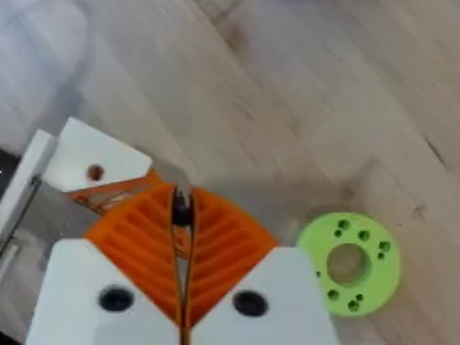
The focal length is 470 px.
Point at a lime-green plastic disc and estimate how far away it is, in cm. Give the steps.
Pixel: (355, 298)
Endpoints: (332, 212), (377, 308)
Span in pixels = sqrt((377 - 332)^2 + (308 - 212)^2) = 106 px
True span: about 9.0 cm
Distance from the camera = focal length * true span / span in pixels = 470 * 9.0 / 106 = 39.9 cm
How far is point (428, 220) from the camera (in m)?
0.412
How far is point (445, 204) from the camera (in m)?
0.411
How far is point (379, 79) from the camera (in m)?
0.417
